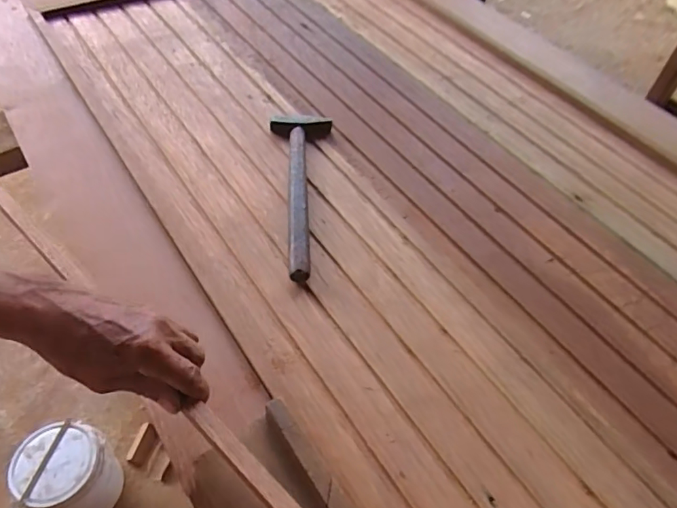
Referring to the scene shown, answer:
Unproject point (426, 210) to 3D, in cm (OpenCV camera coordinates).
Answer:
(11.5, -5.6, 65.9)

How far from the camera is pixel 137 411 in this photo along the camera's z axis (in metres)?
1.289

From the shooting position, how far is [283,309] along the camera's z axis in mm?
554

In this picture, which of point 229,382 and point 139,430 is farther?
point 139,430

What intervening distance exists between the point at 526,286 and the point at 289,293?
0.929ft

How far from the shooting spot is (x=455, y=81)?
83.4cm

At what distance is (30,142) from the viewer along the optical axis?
69.1 centimetres

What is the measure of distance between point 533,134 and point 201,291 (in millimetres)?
555

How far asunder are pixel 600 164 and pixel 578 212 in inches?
3.92

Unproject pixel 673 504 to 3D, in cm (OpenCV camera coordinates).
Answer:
(30.4, 22.8, 45.5)

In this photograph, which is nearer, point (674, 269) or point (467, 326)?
point (467, 326)

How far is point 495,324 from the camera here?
22.29 inches

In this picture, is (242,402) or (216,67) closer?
(242,402)

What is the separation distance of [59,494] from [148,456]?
0.826 ft

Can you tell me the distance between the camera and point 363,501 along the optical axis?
43.8 centimetres

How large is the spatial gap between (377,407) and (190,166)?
40.7 cm

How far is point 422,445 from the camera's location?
0.472 meters

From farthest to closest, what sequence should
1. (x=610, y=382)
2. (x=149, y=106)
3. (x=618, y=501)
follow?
(x=149, y=106) → (x=610, y=382) → (x=618, y=501)

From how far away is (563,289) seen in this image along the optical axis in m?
0.606

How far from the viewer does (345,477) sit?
451 mm

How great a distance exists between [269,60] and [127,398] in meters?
0.942

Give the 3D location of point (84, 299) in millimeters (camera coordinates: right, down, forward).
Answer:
(-204, 36, 399)

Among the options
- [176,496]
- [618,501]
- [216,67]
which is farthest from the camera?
[176,496]
